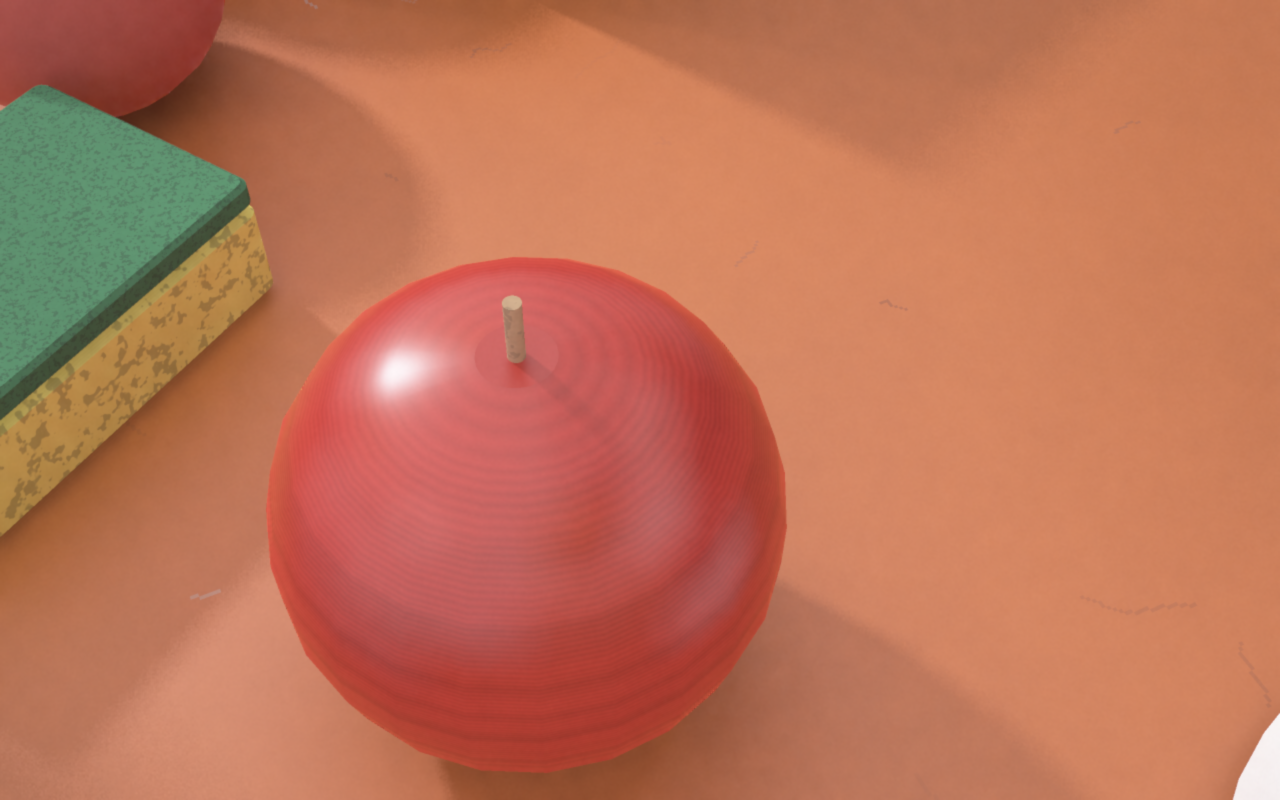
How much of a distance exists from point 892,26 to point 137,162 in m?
0.182

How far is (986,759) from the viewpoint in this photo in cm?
22.6

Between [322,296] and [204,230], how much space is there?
0.108 feet

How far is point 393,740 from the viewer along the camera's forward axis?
0.227 m

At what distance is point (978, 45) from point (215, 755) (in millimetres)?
238

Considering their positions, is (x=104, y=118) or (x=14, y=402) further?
(x=104, y=118)

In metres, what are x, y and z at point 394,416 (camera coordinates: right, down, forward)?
(-0.032, 0.002, 0.182)

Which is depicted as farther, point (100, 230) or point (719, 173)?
point (719, 173)

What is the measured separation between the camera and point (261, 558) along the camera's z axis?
24.8cm

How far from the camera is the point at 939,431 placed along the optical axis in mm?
268

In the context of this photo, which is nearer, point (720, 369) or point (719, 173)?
point (720, 369)

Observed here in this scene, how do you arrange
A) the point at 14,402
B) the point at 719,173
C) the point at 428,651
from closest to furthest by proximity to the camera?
the point at 428,651 < the point at 14,402 < the point at 719,173

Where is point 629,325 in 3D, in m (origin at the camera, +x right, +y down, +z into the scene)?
(-0.001, -0.010, 0.192)

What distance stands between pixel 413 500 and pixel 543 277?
0.039 meters

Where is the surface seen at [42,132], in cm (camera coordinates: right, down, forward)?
(-11.6, -5.2, 27.4)

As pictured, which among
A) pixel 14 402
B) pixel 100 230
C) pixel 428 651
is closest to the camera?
pixel 428 651

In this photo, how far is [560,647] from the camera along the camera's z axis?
17.8 cm

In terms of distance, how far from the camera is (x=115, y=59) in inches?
11.43

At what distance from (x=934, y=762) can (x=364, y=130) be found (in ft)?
0.617

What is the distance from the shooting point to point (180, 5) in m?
0.294

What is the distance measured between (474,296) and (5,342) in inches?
3.83

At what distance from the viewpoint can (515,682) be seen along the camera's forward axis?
0.589 feet

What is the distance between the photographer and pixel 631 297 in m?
0.199
